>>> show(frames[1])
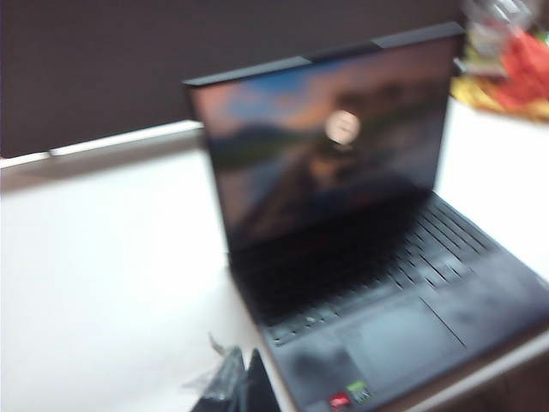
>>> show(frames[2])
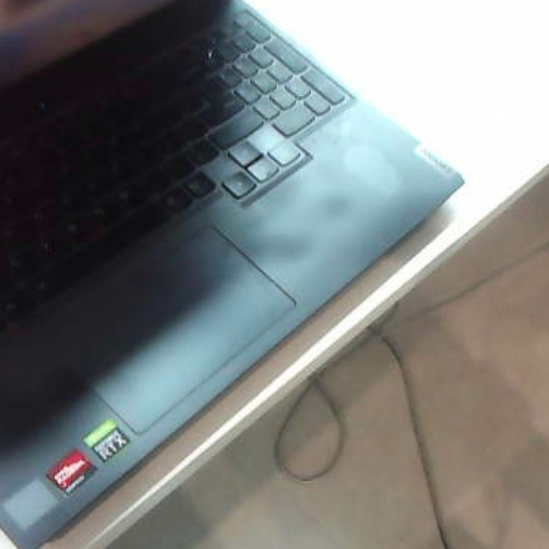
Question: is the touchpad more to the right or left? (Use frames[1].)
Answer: right

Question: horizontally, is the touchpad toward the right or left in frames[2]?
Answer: left

